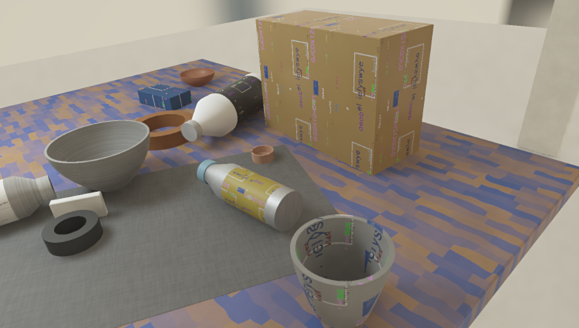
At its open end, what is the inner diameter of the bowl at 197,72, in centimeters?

7.8

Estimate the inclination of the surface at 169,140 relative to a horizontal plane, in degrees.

90

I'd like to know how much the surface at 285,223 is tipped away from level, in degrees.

90

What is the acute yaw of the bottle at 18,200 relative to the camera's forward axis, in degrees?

58

